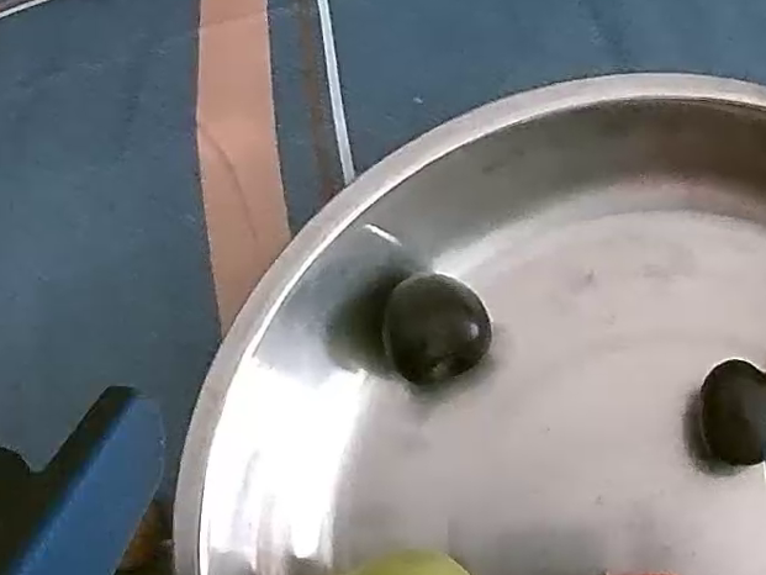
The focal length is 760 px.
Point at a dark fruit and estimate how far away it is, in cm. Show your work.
Location: (432, 323)
Opposite edges: (422, 273), (448, 379)
Span in pixels = √((448 - 422)² + (379 - 273)²) = 109 px
Real span ≈ 2.8 cm
Depth = focal length · real span / span in pixels = 760 · 2.8 / 109 = 19.5 cm
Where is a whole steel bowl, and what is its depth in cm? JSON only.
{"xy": [637, 228], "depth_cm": 21.1}
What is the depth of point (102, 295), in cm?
21.3
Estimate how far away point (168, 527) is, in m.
0.18
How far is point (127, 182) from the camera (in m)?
0.23
